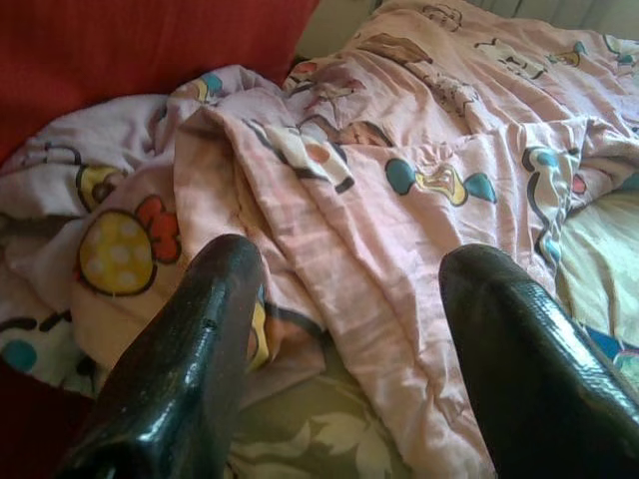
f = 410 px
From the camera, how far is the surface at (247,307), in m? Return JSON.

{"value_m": 0.090}

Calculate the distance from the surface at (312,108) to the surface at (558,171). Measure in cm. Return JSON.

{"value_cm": 37.1}

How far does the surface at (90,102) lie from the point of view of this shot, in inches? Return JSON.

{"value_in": 16.2}

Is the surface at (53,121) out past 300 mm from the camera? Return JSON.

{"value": true}

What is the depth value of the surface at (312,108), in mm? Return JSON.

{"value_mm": 650}

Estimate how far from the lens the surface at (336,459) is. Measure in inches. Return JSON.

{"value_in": 13.7}

